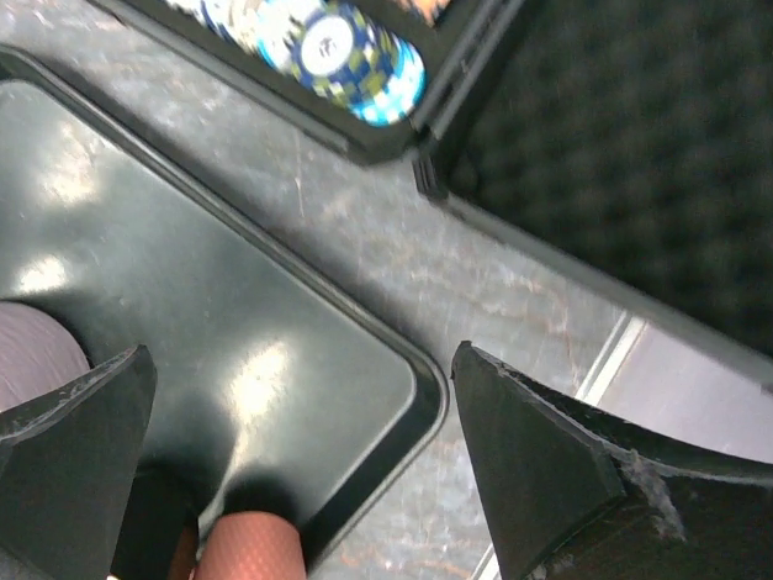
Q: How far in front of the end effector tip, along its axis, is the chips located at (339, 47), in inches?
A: 6.2 inches.
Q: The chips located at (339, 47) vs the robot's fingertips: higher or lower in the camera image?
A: Higher.
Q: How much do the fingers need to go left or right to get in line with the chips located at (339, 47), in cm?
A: Right 1.6 centimeters.
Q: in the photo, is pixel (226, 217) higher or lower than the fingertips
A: Higher.
